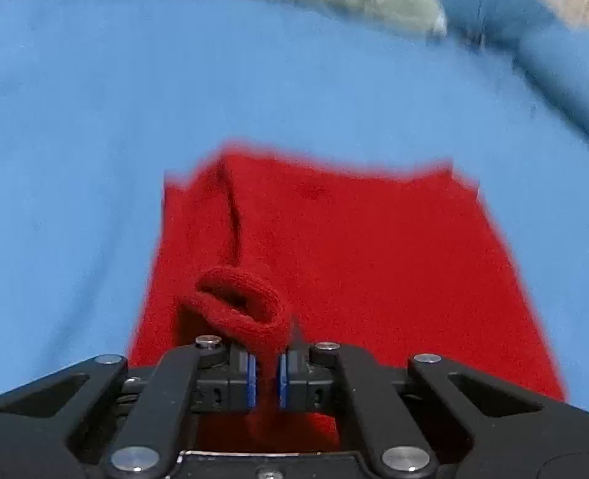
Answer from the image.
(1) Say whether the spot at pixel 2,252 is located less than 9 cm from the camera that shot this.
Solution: no
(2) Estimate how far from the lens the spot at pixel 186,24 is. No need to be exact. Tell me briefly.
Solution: Roughly 60 cm.
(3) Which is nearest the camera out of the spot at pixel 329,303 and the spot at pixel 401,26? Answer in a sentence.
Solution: The spot at pixel 329,303 is nearer.
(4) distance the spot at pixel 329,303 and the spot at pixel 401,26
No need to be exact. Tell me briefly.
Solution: approx 100 cm
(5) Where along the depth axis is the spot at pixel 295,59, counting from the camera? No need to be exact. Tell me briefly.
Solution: About 60 cm from the camera.
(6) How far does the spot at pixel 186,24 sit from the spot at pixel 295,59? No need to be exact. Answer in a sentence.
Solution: They're about 17 cm apart.
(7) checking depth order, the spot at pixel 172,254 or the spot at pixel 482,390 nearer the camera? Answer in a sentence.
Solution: The closer one is the spot at pixel 482,390.
